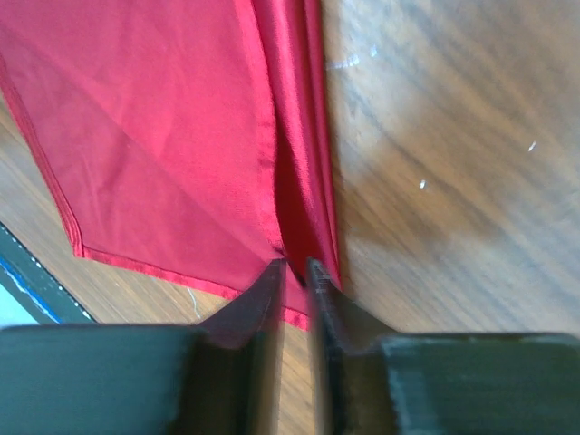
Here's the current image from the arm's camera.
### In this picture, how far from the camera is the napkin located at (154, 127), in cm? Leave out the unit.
19.2

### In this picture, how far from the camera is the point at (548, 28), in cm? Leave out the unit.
10.1

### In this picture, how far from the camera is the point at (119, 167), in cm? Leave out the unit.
22.2

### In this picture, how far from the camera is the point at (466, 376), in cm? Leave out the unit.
3.1

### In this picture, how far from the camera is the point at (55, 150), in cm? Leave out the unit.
24.4

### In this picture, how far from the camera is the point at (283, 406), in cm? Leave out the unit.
26.3

